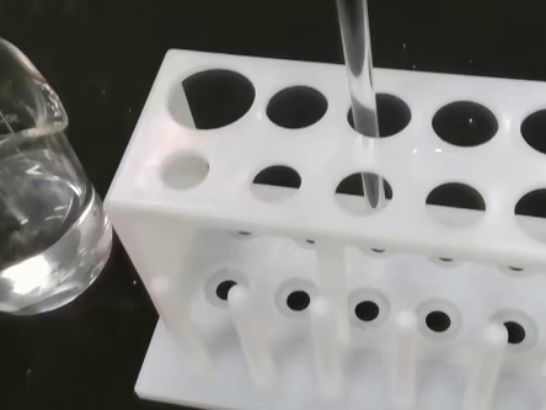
> Locate a rack and estimate the distance from the camera (cm).
(405, 224), 22.3 centimeters
